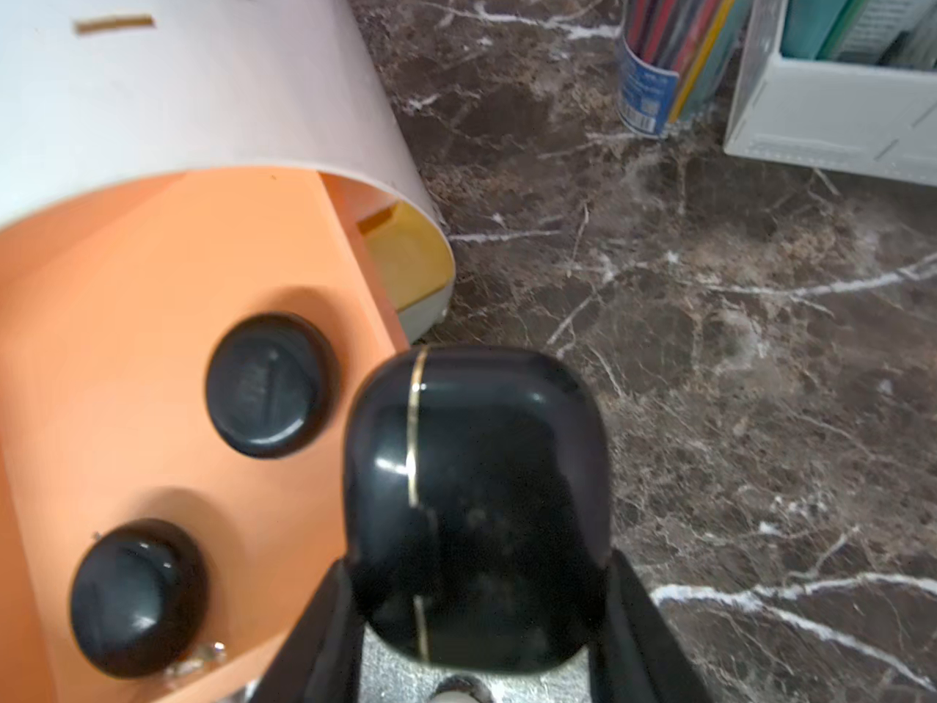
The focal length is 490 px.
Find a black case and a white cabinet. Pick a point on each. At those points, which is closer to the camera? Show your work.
Black case: pixel (476, 511), depth ≈ 7.3 cm
White cabinet: pixel (69, 55), depth ≈ 14.9 cm
Depths: 7.3 < 14.9
Closer to the camera: black case
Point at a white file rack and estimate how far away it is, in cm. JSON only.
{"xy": [907, 130], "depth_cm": 27.5}
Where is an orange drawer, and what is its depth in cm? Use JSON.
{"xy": [15, 473], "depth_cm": 20.9}
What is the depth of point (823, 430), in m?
0.298
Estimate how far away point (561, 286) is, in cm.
35.1
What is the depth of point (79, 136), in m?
0.139
